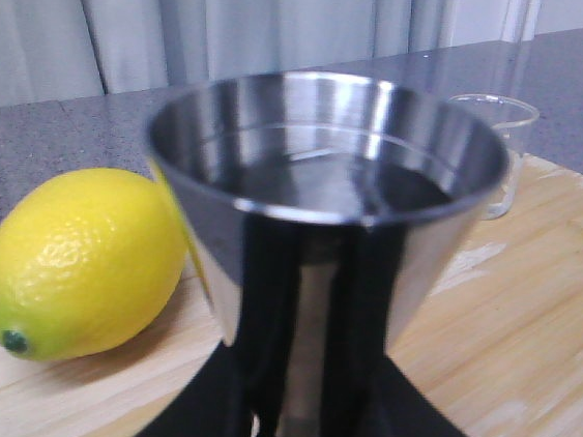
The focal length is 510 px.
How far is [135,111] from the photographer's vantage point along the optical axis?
1.650 feet

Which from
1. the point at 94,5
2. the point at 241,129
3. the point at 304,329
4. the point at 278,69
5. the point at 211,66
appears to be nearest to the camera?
the point at 304,329

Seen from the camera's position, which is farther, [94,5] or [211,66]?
[211,66]

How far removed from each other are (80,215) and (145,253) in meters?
0.025

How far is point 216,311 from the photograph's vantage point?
7.5 centimetres

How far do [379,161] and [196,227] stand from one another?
4.6 cm

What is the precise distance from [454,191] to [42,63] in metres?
0.519

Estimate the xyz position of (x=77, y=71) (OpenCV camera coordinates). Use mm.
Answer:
(-218, -149, 524)

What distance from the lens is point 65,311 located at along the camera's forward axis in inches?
6.54

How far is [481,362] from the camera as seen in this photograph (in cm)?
20.4

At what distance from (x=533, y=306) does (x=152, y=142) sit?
215 millimetres

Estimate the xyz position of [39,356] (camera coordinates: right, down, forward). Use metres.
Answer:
(-0.082, 0.045, 0.171)

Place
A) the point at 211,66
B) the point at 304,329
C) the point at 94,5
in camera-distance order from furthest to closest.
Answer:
the point at 211,66
the point at 94,5
the point at 304,329

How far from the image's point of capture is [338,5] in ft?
2.134

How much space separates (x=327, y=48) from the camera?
2.211 feet

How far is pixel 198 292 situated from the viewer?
0.780ft

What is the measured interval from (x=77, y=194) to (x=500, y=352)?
0.573 feet

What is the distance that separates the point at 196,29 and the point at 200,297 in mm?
428

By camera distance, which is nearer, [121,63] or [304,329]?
[304,329]

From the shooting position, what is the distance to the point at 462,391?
192 millimetres

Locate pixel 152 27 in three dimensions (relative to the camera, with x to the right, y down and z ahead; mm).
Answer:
(-145, -201, 537)

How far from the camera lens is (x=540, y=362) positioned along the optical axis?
0.204 m
